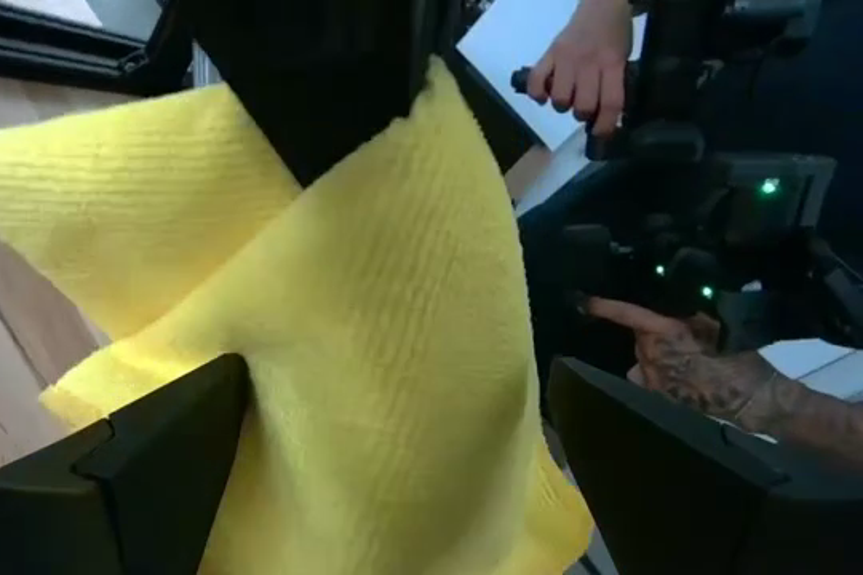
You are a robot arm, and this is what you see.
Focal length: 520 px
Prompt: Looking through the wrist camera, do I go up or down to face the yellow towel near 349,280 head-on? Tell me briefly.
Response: Move the hand up.

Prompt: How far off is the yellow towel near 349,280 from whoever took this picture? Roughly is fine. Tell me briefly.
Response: Its depth is about 9 cm.

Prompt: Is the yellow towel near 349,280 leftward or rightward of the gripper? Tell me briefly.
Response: Pretty sure it's left.

